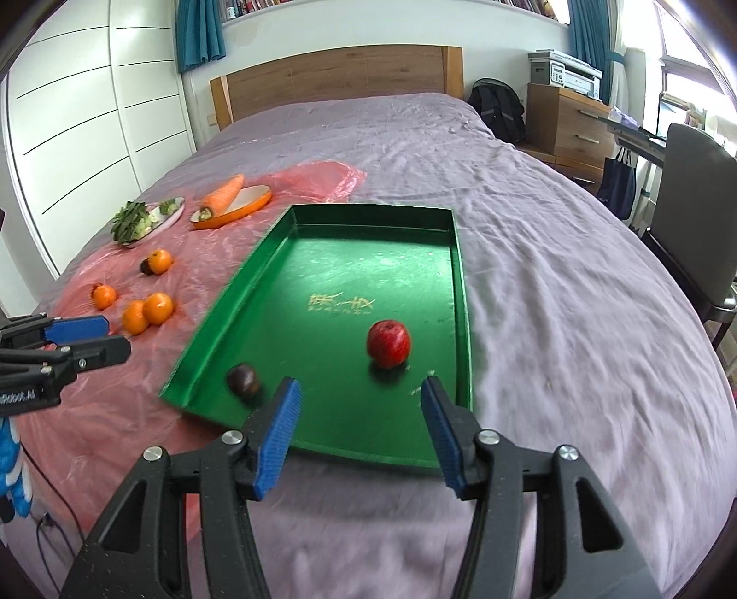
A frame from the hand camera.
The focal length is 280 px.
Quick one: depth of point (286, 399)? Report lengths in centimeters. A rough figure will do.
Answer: About 10 centimeters from the camera.
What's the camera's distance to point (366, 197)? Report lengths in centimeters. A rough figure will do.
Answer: Roughly 44 centimeters from the viewpoint.
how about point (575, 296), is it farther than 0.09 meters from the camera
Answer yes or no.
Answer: Yes
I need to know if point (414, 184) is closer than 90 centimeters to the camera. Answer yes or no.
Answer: Yes
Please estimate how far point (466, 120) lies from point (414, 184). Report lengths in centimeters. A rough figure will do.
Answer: About 88 centimeters apart.
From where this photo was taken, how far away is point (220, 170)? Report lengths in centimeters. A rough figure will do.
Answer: That's 74 centimeters.
